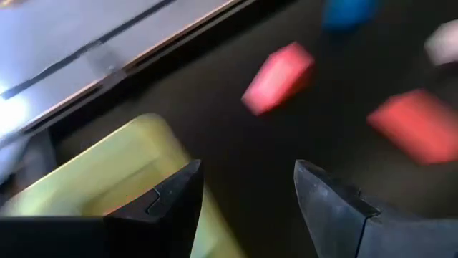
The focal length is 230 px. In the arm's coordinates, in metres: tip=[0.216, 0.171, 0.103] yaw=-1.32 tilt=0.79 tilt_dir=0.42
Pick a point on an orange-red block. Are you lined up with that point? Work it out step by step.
Orange-red block: pixel (413, 119)
Where the gripper would land, going straight down: (264, 203)
Error right in the image ~ 0.135 m
Error up in the image ~ 0.063 m
Image right, in the arm's axes = (cos(yaw), sin(yaw)) = (cos(-1.32), sin(-1.32)) = (0.248, -0.969)
Image up, in the arm's axes = (-sin(yaw), cos(yaw)) = (0.969, 0.248)
Move = error right * image right + error up * image up = 0.135 * (0.248, -0.969) + 0.063 * (0.969, 0.248) = (0.095, -0.115) m
Target = tip + move = (0.216, 0.171) + (0.095, -0.115) = (0.311, 0.056) m
Distance to move = sqrt(0.095**2 + (-0.115)**2) = 0.149 m
Lined up (within 0.02 m)? 0.149 >= 0.02, so no
